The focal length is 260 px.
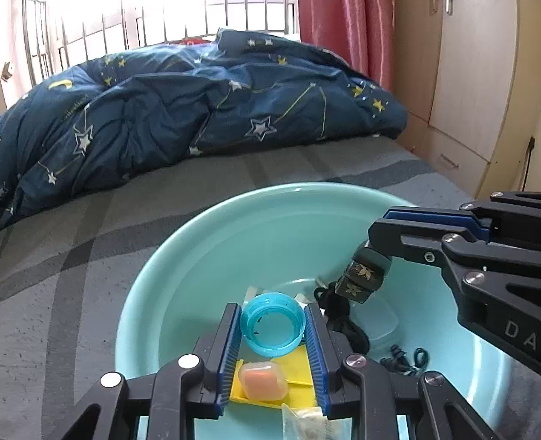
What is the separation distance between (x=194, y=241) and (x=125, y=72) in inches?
21.62

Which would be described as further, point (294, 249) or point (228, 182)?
point (228, 182)

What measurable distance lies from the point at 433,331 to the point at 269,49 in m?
0.635

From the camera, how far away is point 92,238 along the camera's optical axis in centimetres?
33.7

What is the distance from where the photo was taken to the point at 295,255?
0.260m

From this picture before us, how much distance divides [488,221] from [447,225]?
2.8cm

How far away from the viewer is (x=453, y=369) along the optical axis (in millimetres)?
134

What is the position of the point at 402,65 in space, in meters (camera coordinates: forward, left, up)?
(0.979, -0.625, 0.759)

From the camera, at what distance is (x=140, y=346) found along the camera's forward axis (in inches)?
5.41

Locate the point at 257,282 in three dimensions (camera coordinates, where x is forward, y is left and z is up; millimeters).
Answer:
(250, 13, -60)

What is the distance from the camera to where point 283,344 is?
11.3 cm

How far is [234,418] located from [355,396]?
155 millimetres

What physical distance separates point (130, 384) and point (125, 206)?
0.397 m

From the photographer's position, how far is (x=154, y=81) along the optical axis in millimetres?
407

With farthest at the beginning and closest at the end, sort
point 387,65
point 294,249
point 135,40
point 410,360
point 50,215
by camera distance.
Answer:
point 135,40 → point 387,65 → point 50,215 → point 294,249 → point 410,360

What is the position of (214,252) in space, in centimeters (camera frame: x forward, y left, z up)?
(22.4, 4.9, -2.8)

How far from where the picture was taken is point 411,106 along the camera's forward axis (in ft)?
3.426

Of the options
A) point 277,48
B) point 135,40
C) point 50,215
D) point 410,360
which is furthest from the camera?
point 135,40

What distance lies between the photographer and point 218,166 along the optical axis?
47.9 cm

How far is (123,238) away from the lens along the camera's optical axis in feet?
1.097

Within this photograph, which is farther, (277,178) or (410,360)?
(277,178)

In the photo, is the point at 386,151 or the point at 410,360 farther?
the point at 386,151

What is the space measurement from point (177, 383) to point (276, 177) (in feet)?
1.299
